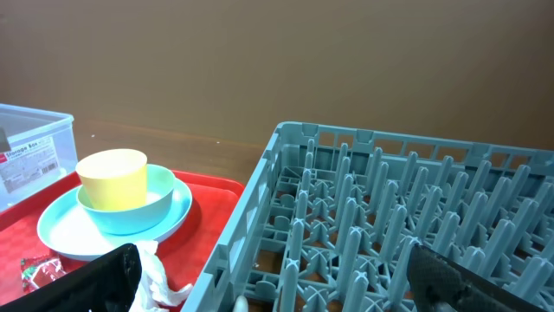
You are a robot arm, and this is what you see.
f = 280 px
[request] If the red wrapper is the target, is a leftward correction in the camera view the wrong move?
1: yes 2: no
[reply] 2: no
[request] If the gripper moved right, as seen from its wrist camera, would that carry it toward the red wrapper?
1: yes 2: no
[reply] 2: no
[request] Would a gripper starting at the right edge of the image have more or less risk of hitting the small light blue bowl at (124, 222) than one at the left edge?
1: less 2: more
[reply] 1: less
